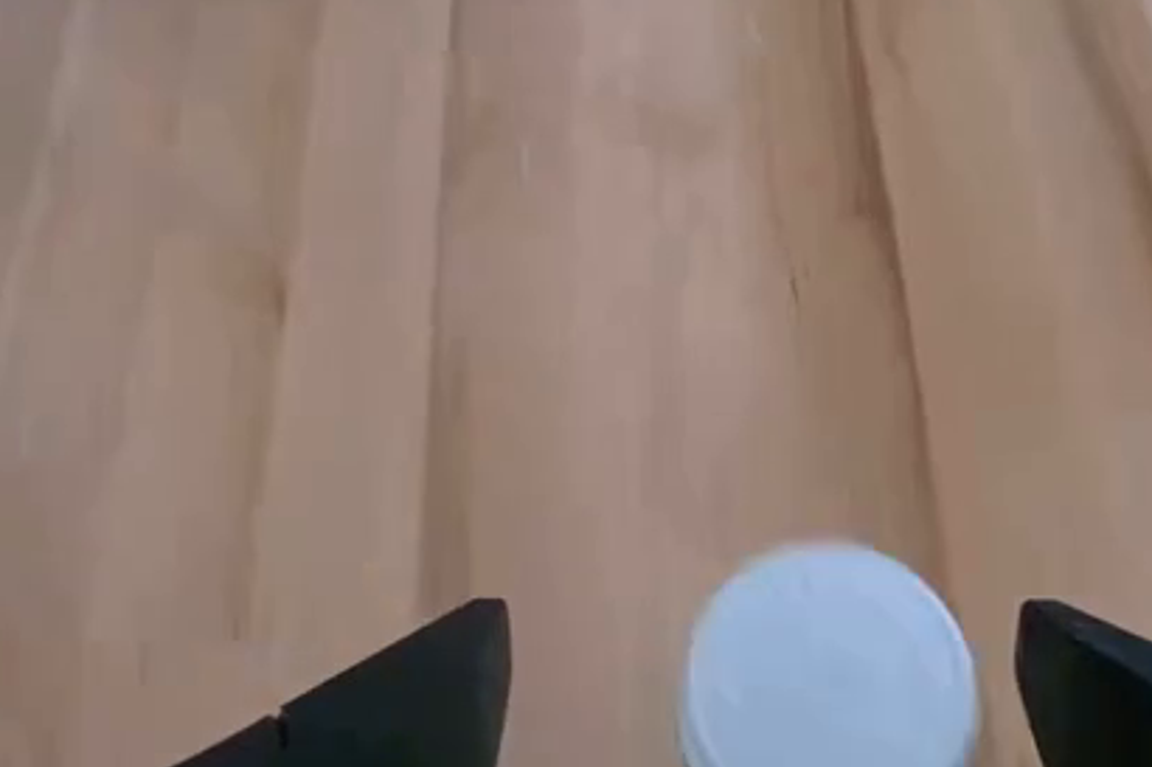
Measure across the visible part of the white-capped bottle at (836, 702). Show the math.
Physical size ≈ 4.4 cm
Endpoints: (681, 702), (979, 702)
Size in pixels = 979 − 681 = 298 px
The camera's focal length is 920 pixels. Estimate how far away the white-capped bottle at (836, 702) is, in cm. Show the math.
Depth = focal length × physical size / size in pixels = 920 × 4.4 / 298 = 13.6 cm
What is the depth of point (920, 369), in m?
0.256
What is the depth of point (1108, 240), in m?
0.267
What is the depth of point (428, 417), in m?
0.260
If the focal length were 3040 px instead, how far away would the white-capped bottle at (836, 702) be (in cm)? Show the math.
Depth = focal length × physical size / size in pixels = 3040 × 4.4 / 298 = 44.9 cm
